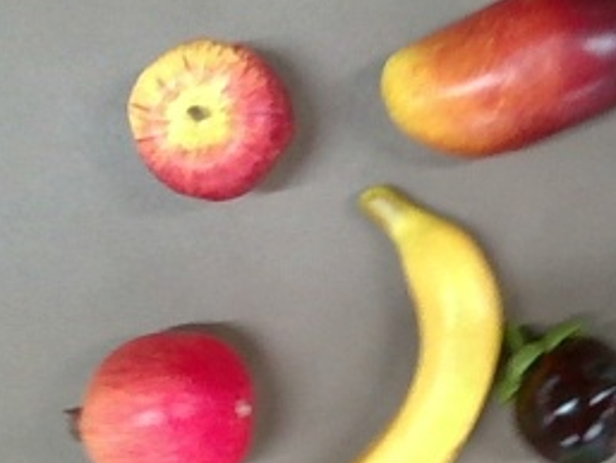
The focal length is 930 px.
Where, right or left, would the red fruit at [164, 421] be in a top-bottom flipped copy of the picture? left
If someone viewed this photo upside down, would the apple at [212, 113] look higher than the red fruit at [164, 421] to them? no
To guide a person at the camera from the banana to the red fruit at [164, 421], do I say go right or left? left
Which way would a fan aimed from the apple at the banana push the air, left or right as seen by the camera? right
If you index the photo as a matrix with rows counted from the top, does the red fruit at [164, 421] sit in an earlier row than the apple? no
